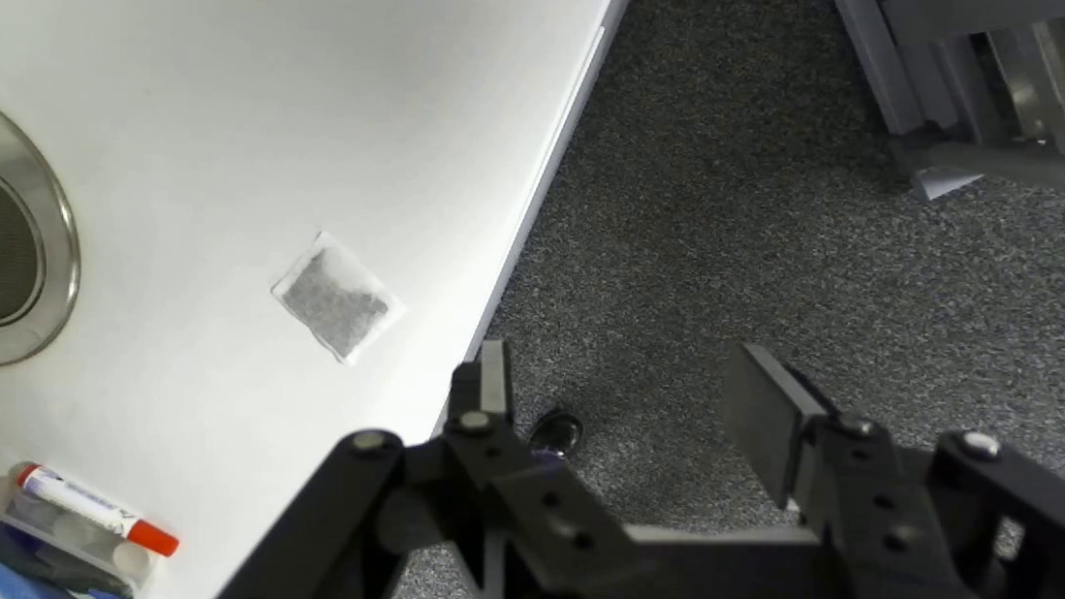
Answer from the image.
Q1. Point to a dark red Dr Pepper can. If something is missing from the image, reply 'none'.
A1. none

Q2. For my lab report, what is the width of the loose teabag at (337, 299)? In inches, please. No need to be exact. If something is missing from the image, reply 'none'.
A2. 3 inches.

